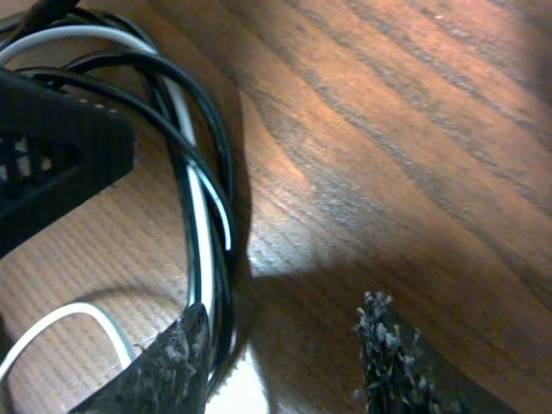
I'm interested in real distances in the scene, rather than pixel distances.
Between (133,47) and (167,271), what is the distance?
0.070 meters

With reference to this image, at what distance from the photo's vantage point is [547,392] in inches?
3.35

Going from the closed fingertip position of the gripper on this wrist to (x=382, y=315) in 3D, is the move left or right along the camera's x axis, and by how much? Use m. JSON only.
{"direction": "right", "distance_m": 0.024}

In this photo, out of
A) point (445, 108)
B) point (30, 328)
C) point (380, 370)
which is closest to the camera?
point (380, 370)

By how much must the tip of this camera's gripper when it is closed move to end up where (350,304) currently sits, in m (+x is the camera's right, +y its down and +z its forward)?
(0.020, -0.009, 0.004)

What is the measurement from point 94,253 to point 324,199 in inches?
3.09

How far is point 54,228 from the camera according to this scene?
129 mm

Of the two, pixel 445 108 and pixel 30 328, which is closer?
pixel 445 108

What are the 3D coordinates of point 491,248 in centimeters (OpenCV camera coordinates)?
(5.3, 1.0, 9.1)

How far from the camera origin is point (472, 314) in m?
0.091

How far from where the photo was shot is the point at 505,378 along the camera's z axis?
0.088 m

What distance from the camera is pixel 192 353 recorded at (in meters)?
0.073

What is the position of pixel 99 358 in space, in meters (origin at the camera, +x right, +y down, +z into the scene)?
(-0.057, 0.049, 0.120)

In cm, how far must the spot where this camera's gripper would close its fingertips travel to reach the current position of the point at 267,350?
1.1

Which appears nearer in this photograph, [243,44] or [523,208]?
[523,208]

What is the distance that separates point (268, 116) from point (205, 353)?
0.220 ft

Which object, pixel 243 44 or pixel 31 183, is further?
pixel 243 44

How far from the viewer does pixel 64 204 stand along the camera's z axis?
0.275 ft

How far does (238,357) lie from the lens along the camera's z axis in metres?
0.107

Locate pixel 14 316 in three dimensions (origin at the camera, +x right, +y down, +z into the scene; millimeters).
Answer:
(-92, 39, 131)

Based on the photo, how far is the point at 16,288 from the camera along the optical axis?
13.2 centimetres

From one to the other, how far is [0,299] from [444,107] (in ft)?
0.522

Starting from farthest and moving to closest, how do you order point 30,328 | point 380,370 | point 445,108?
point 30,328 → point 445,108 → point 380,370

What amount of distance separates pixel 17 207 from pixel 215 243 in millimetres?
47

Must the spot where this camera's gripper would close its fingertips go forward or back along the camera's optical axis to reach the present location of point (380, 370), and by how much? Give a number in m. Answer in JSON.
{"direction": "back", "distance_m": 0.023}

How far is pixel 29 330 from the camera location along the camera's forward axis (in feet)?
0.422
